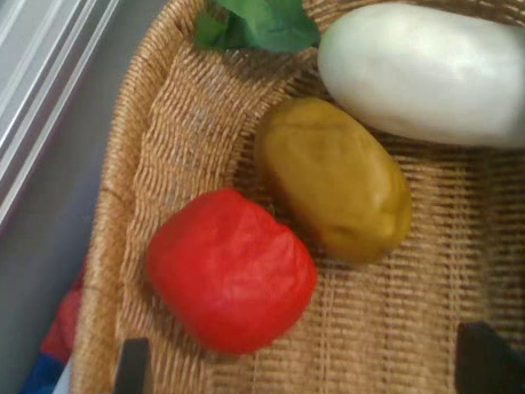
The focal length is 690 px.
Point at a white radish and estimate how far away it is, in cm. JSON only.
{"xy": [430, 73], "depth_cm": 31.2}
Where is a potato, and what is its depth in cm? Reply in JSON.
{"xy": [333, 179], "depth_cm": 30.7}
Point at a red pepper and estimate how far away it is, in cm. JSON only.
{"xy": [230, 269], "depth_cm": 29.5}
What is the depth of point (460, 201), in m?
0.350
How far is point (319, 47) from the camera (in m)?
0.344
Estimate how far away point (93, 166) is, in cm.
60.3
